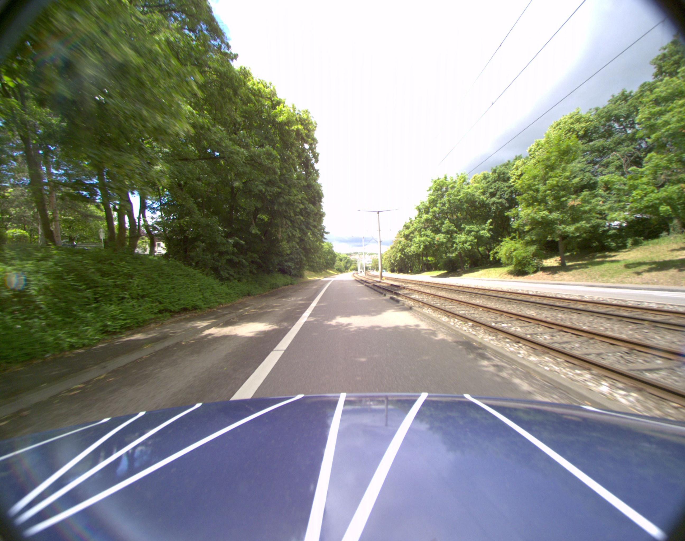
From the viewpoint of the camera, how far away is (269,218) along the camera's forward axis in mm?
20138

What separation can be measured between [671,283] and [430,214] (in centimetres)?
2465

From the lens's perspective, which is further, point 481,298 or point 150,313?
point 481,298

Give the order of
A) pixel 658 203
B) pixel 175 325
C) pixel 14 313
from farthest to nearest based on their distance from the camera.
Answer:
pixel 658 203 → pixel 175 325 → pixel 14 313

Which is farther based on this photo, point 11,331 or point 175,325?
point 175,325

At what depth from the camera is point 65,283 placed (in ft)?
19.7

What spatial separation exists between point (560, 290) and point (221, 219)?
19.5 metres

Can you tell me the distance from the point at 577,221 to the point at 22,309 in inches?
1113

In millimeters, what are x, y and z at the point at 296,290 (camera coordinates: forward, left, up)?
(22135, 4313, -1584)

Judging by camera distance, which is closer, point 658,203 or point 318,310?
point 318,310

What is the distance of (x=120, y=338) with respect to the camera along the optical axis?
615cm

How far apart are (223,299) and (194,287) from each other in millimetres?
2099

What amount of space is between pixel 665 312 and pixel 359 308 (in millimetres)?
9196

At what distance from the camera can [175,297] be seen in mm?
8720

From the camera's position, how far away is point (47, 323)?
207 inches

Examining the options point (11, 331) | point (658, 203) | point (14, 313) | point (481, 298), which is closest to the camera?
point (11, 331)

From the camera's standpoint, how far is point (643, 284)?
13195 millimetres

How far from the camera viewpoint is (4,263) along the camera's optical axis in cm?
592

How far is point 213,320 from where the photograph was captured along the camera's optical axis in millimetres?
8459

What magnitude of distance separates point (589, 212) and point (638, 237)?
14445 millimetres

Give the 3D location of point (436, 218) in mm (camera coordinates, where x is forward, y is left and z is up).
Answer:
(34677, -13442, 7809)

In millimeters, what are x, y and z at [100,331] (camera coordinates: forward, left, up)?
(5726, 5787, -1384)

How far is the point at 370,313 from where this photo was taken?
8.94 metres
